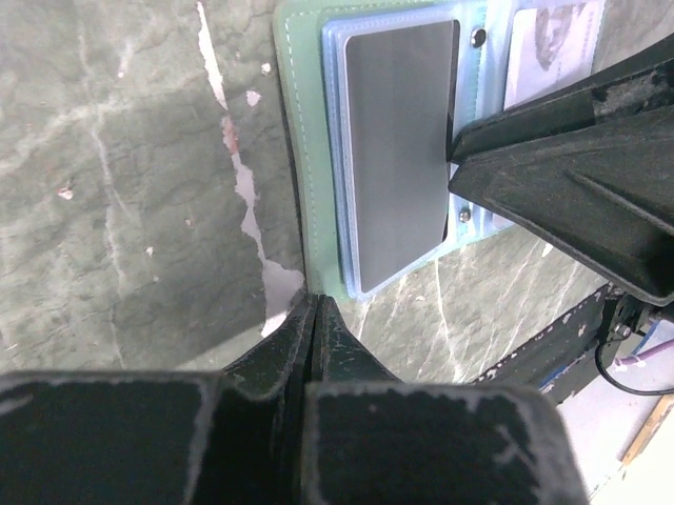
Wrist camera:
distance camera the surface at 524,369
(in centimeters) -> I'd estimate 29.8cm.
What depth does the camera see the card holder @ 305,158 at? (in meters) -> The camera is 0.127m from the card holder @ 305,158.
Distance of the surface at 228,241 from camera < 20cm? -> yes
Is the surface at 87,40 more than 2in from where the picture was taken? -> yes
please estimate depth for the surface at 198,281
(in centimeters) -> I'd say 12.9cm.
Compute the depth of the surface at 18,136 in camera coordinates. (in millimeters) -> Approximately 91mm.
